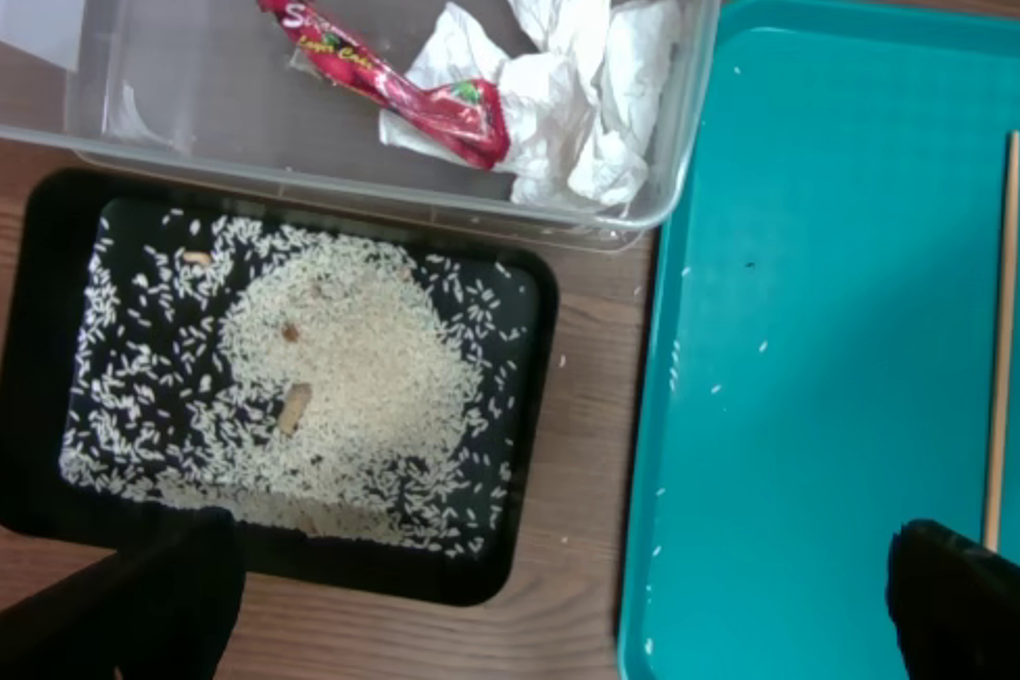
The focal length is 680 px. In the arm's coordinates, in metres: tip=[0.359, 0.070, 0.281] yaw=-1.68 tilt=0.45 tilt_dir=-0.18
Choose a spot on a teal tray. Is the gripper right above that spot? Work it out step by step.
Teal tray: at (814, 439)
Where the gripper would land: (549, 363)
Error right in the image ≈ 0.151 m
Error up in the image ≈ -0.042 m
Image right, in the arm's axes = (cos(yaw), sin(yaw)) = (cos(-1.68), sin(-1.68)) = (-0.109, -0.994)
Image up, in the arm's axes = (-sin(yaw), cos(yaw)) = (0.994, -0.109)
Move = error right * image right + error up * image up = 0.151 * (-0.109, -0.994) + (-0.042) * (0.994, -0.109) = (-0.058, -0.146) m
Target = tip + move = (0.359, 0.070) + (-0.058, -0.146) = (0.301, -0.076) m
Length of the move = sqrt((-0.058)^2 + (-0.146)^2) = 0.157 m
Lined up (within 0.02 m)? 0.157 >= 0.02, so no
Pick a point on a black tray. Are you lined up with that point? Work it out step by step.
Black tray: at (36, 503)
Where the gripper would land: (549, 363)
Error right in the image ≈ -0.283 m
Error up in the image ≈ -0.079 m
Image right, in the arm's axes = (cos(yaw), sin(yaw)) = (cos(-1.68), sin(-1.68)) = (-0.109, -0.994)
Image up, in the arm's axes = (-sin(yaw), cos(yaw)) = (0.994, -0.109)
Move = error right * image right + error up * image up = -0.283 * (-0.109, -0.994) + (-0.079) * (0.994, -0.109) = (-0.048, 0.290) m
Target = tip + move = (0.359, 0.070) + (-0.048, 0.290) = (0.311, 0.360) m
Length of the move = sqrt((-0.048)^2 + 0.290^2) = 0.294 m
Lined up (within 0.02 m)? 0.294 >= 0.02, so no
